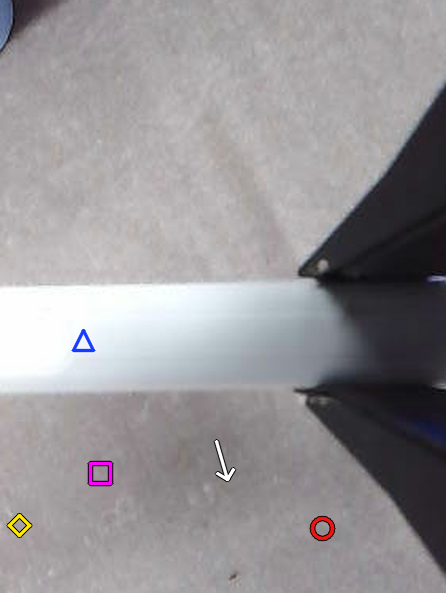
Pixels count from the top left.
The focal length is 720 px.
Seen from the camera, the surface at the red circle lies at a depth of 34.9 cm.
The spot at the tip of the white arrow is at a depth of 36.6 cm.
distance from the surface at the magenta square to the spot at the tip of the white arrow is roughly 7.3 cm
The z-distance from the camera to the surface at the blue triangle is 11.5 cm.
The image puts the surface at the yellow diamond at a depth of 40.3 cm.
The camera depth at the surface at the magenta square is 38.9 cm.
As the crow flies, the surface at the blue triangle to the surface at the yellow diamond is 32.7 cm.
